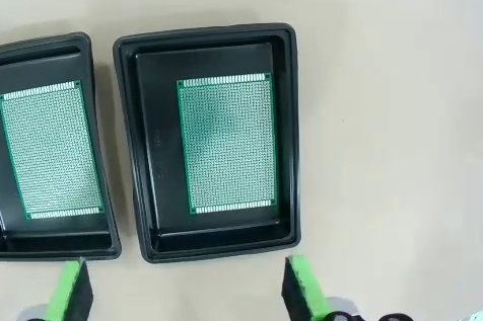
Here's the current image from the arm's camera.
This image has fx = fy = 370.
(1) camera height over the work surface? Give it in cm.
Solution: 30.6 cm
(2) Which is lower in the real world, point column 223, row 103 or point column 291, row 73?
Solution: Point column 223, row 103
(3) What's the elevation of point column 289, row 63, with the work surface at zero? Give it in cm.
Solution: 3.0 cm
